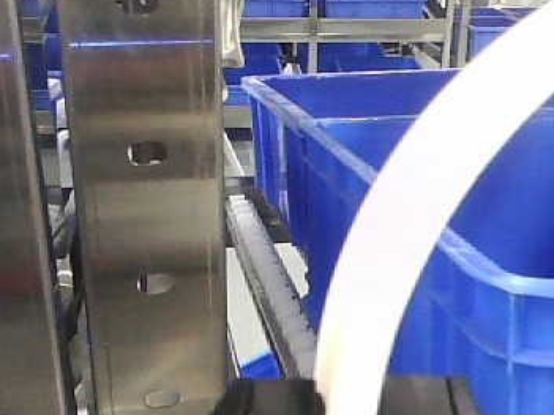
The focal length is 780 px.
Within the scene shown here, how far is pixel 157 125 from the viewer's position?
0.253 m

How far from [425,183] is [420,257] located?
0.033ft

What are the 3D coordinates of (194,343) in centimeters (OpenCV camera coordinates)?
(-2.9, 4.8, 28.2)

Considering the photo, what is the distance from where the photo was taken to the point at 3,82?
0.233 metres

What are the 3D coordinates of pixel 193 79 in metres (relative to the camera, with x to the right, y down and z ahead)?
(-0.026, -0.040, 0.249)

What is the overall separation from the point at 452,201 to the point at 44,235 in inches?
7.12

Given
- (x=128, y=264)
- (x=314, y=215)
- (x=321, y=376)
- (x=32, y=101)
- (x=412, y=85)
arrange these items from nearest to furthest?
(x=321, y=376) → (x=32, y=101) → (x=128, y=264) → (x=314, y=215) → (x=412, y=85)

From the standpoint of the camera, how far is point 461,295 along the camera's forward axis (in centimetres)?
29.9

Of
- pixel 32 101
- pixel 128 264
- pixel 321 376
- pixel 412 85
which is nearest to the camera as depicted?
pixel 321 376

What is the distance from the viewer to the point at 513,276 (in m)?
0.271

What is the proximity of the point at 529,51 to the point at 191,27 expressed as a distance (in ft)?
0.520

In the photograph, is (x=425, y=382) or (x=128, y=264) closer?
(x=425, y=382)

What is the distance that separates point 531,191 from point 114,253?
517 mm

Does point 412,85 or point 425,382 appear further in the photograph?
point 412,85

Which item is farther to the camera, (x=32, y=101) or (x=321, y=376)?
(x=32, y=101)

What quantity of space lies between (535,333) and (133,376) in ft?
0.466

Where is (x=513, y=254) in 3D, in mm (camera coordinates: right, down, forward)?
(219, 44, 710)

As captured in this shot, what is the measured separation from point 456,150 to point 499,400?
7.92 inches

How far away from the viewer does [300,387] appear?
105 millimetres

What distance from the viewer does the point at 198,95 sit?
0.825 feet

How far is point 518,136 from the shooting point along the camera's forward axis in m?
0.682

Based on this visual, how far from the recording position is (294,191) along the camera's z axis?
0.679 meters

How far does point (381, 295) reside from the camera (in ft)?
0.344
